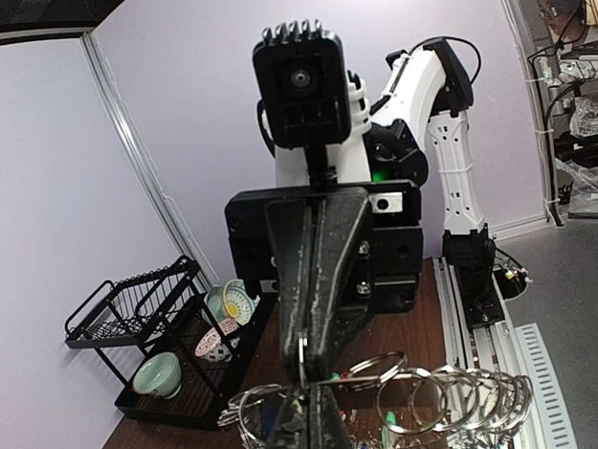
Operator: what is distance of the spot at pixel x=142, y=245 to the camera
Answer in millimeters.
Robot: 834 mm
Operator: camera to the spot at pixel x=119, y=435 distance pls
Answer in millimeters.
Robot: 535 mm
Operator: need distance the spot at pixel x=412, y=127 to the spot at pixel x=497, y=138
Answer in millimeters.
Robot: 450 mm
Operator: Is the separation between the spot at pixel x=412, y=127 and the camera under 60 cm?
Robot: yes
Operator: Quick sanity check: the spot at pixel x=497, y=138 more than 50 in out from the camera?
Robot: no
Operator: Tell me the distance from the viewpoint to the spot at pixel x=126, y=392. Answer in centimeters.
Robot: 57.6 cm
